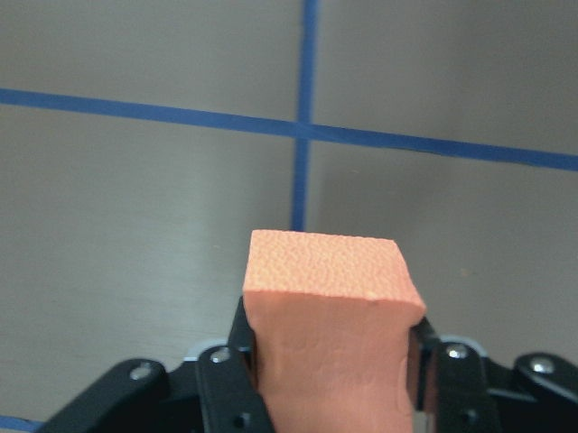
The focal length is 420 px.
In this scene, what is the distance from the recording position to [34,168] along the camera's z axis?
280 mm

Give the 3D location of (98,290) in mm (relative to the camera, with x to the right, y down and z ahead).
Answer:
(-137, 52, 292)

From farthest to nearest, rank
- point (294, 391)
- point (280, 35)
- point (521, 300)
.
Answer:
1. point (521, 300)
2. point (280, 35)
3. point (294, 391)

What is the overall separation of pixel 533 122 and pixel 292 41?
0.158 metres

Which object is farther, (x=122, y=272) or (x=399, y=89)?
(x=122, y=272)

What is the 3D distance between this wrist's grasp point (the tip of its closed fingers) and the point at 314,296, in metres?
0.028

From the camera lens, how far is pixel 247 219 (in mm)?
280

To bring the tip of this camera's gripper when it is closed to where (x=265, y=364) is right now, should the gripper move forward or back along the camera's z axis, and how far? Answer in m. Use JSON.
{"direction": "back", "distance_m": 0.021}

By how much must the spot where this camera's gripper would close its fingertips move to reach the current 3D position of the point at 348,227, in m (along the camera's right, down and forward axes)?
(0.022, -0.030, 0.119)

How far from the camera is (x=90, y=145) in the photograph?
0.276 meters

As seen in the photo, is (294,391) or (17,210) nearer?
(294,391)

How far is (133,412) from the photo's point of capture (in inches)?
3.72

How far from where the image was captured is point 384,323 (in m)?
0.136

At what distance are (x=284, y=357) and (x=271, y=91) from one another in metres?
0.179

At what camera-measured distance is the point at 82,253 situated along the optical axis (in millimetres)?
288

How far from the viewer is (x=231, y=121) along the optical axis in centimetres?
26.9

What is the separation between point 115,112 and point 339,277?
0.661 feet

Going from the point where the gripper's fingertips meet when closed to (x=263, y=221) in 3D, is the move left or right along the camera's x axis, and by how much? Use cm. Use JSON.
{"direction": "left", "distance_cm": 3.3}

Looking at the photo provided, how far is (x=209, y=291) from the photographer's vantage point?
289 millimetres

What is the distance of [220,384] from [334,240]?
9.0 cm

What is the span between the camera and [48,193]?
28.2 centimetres

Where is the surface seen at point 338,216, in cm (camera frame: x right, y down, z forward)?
(2.7, 0.0, 27.7)

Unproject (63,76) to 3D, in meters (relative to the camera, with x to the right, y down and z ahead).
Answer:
(-0.149, -0.089, 0.269)

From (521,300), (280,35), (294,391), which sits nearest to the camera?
(294,391)

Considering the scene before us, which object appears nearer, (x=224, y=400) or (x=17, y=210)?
(x=224, y=400)

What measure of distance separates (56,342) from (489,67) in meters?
0.343

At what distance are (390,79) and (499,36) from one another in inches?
2.74
